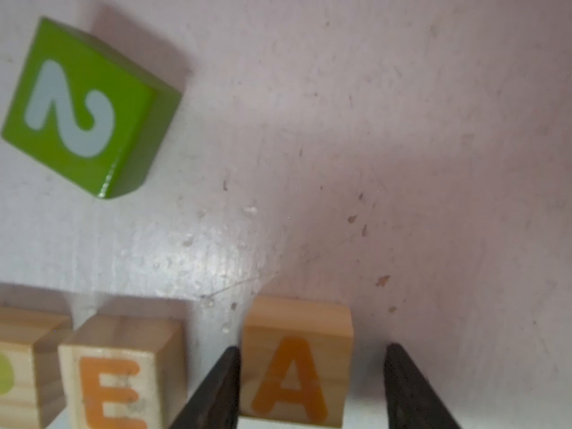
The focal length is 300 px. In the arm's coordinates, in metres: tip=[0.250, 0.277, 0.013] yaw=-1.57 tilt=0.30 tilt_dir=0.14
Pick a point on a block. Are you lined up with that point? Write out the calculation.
Block: pixel (295, 381)
Going straight down, the gripper lands at: (321, 362)
Gap right in the image ~ -0.006 m
Gap up in the image ~ 0.005 m (measured in the arm's xy plane; from this camera angle, the point appears below the landing spot)
Image right, in the arm's axes = (cos(yaw), sin(yaw)) = (cos(-1.57), sin(-1.57)) = (0.001, -1.000)
Image up, in the arm's axes = (-sin(yaw), cos(yaw)) = (1.000, 0.001)
Move = gap right * image right + gap up * image up = -0.006 * (0.001, -1.000) + 0.005 * (1.000, 0.001) = (0.005, 0.006) m
New position = tip + move = (0.250, 0.277) + (0.005, 0.006) = (0.255, 0.283) m
Distance to move = sqrt(0.005**2 + 0.006**2) = 0.008 m
Lined up (within 0.02 m)? 0.008 < 0.02, so yes
